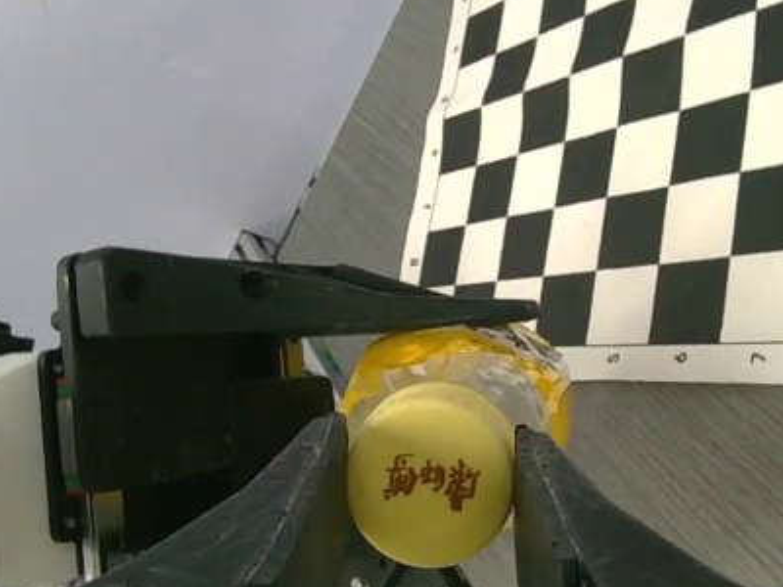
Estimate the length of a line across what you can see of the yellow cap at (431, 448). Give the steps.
Real size ~ 3.1 cm
Opposite edges: (431, 382), (431, 566)
Size in pixels = 566 - 382 = 184 px
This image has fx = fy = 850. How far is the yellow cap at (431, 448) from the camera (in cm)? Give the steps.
Distance = focal length * real size / size in pixels = 850 * 3.1 / 184 = 14.3 cm
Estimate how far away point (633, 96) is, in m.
0.412
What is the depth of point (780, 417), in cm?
31.5
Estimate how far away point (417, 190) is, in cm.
54.8
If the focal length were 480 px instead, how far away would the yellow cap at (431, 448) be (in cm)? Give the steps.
Distance = focal length * real size / size in pixels = 480 * 3.1 / 184 = 8.1 cm
